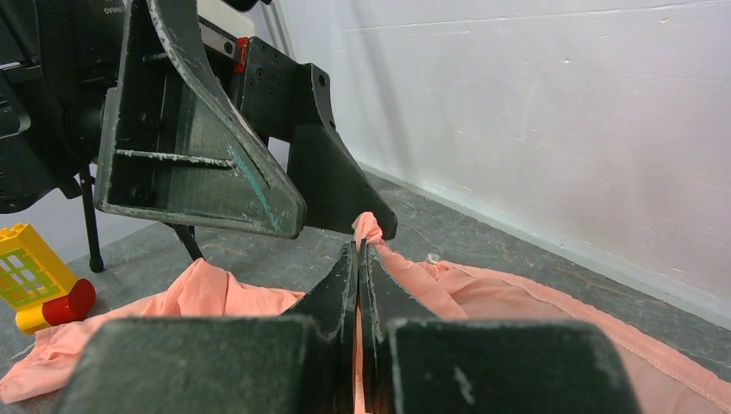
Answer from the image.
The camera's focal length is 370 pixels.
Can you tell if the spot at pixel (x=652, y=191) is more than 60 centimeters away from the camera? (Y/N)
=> N.
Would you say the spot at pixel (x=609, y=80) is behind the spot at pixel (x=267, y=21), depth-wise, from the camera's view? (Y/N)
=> N.
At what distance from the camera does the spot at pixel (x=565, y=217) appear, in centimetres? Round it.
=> 42
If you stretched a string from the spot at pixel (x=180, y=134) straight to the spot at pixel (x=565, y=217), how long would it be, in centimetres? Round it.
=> 40
